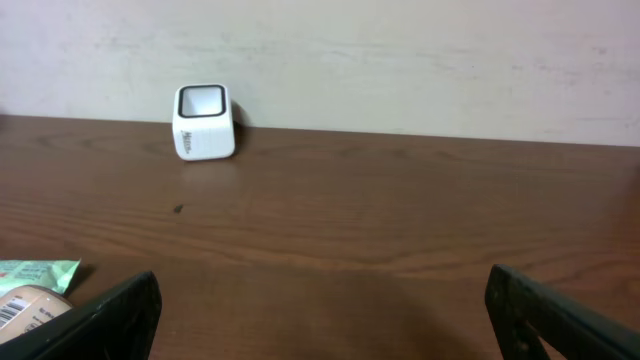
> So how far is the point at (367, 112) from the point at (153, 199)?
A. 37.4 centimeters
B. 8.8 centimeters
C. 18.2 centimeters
A
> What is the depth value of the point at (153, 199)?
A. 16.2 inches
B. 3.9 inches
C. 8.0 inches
A
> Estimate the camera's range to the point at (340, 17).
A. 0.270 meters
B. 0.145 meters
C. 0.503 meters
C
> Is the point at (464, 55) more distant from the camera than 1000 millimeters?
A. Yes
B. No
B
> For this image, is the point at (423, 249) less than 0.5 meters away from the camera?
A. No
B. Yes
B
